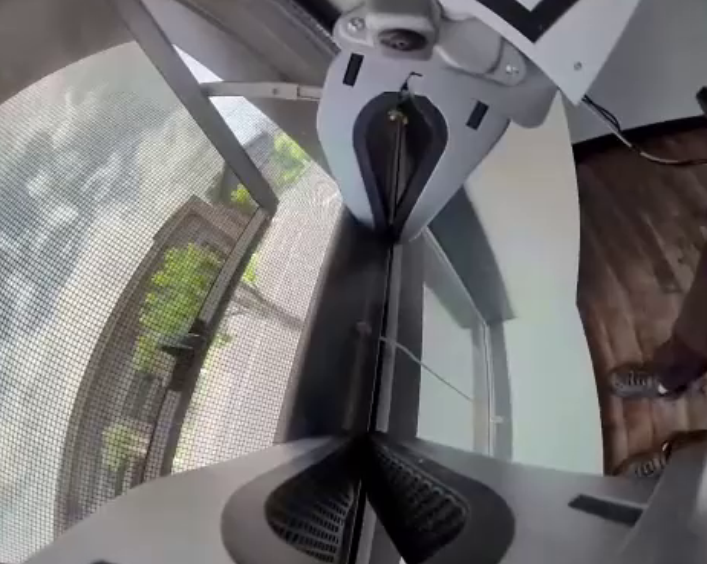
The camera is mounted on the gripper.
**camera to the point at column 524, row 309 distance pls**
78.6 centimeters

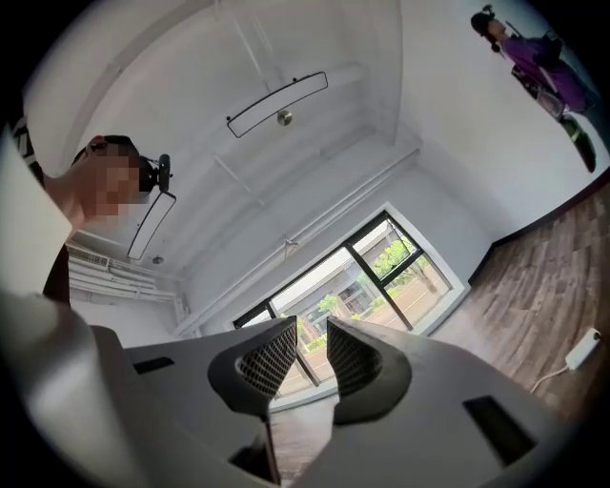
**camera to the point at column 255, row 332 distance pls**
7.7 centimeters

